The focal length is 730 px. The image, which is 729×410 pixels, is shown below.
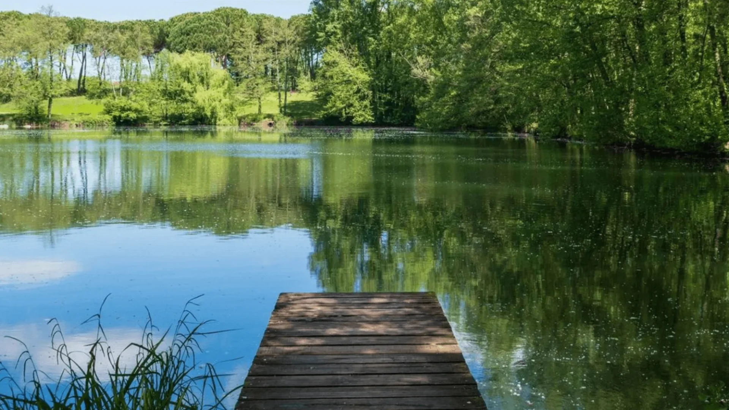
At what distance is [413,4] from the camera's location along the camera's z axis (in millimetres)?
58406

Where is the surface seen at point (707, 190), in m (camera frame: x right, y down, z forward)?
(8.10, -0.35, 17.33)

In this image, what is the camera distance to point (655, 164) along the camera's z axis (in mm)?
24625

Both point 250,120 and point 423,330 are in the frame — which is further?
point 250,120

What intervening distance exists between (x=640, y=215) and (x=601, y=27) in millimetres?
17524

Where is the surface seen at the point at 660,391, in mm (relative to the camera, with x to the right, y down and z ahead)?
(2105, 1330, 5219)

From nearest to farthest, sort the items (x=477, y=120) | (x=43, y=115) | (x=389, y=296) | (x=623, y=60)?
(x=389, y=296) < (x=623, y=60) < (x=477, y=120) < (x=43, y=115)

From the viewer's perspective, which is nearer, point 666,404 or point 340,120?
point 666,404

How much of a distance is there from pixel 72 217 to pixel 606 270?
9.47 meters

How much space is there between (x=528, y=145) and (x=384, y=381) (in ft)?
109

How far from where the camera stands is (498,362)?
19.1 feet

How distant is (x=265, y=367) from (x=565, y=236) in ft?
25.9

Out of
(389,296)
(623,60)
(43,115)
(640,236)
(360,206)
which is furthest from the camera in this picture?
(43,115)

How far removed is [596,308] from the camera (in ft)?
24.4

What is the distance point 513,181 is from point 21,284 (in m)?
14.0

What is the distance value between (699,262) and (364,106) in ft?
176

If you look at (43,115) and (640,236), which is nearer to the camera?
(640,236)

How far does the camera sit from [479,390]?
5.22 metres

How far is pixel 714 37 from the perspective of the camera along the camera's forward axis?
24250 mm

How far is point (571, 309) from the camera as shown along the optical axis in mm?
7449

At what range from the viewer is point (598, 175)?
2119 centimetres

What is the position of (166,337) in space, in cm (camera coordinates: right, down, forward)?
(-176, 118, 652)

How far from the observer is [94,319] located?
23.0ft
